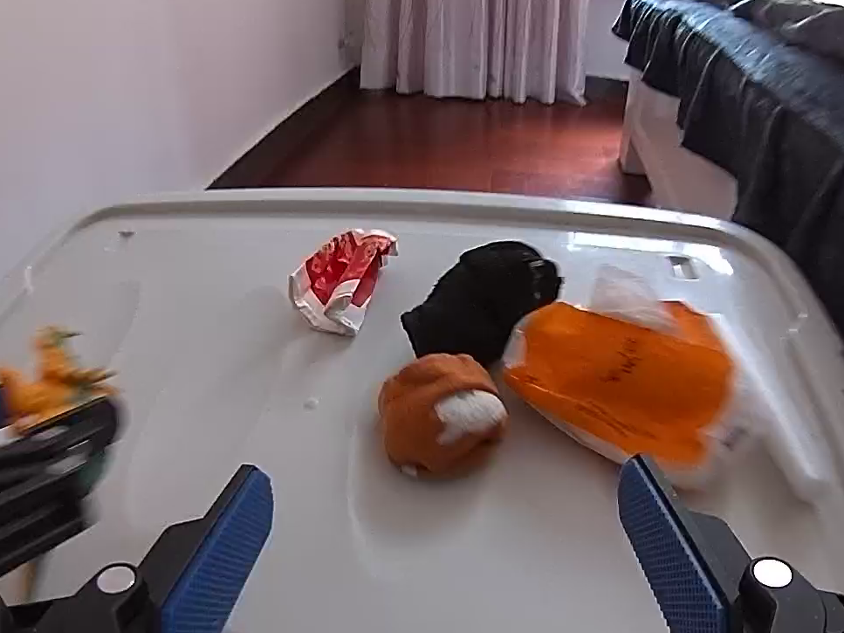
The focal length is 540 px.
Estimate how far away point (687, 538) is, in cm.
8.3
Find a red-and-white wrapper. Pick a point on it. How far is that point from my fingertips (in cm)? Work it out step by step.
Where the fingertips would meet: pixel (451, 480), depth ≈ 12.9 cm
Red-and-white wrapper: pixel (332, 286), depth ≈ 31.2 cm
Forward = object depth - fingertip depth = 31.2 - 12.9 = 18.3 cm
Right of the fingertips ≈ -6.9 cm
Down from the fingertips ≈ -6.3 cm
Straight-line distance = sqrt(forward^2 + right^2 + down^2) = sqrt(18.3^2 + (-6.9)^2 + (-6.3)^2) = 20.5 cm
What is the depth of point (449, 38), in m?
1.67
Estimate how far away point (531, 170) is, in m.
1.35
